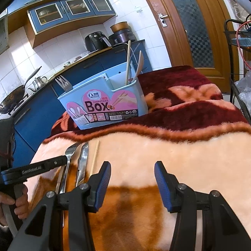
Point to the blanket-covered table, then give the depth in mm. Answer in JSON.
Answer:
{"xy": [198, 154], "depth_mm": 123}

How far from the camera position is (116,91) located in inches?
8.32

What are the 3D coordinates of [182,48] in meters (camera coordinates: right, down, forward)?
(0.602, -0.856, 0.981)

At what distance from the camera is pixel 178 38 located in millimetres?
925

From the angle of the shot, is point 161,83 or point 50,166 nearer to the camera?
point 50,166

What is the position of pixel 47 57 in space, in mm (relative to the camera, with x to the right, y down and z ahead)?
(-862, -760, 927)

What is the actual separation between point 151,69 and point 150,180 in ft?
5.288

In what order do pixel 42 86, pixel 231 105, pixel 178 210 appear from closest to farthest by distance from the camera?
pixel 178 210
pixel 231 105
pixel 42 86

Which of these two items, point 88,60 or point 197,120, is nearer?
point 197,120

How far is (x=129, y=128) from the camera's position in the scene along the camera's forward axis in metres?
0.216

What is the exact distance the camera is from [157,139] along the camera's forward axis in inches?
6.74

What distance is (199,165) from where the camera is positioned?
11.2 cm

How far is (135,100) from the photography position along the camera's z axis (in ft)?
0.731

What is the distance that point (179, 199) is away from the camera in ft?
0.206

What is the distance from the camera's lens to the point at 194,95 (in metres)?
0.229

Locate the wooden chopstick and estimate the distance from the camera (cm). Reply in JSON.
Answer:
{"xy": [95, 156], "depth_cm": 19.3}

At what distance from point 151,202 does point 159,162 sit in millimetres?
46

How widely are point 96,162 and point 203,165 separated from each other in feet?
0.517

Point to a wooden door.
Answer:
[198, 29]

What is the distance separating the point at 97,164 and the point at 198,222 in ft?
0.534
